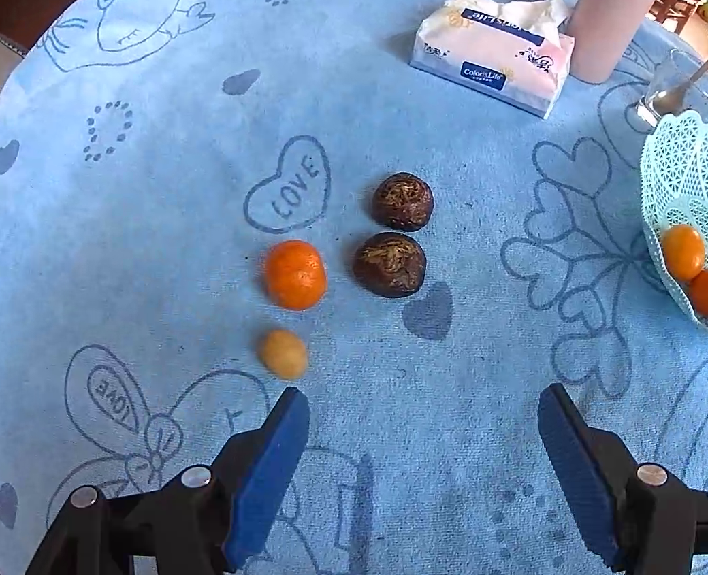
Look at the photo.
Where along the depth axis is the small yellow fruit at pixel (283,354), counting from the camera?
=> Maybe 0.221 m.
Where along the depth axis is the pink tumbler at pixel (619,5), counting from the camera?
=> Maybe 0.246 m.
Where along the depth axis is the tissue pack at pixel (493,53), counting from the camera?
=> Maybe 0.282 m.
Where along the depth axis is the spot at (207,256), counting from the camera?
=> Maybe 0.263 m.
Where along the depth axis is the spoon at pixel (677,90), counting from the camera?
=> Maybe 0.275 m.
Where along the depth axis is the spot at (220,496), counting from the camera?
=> Maybe 0.076 m.
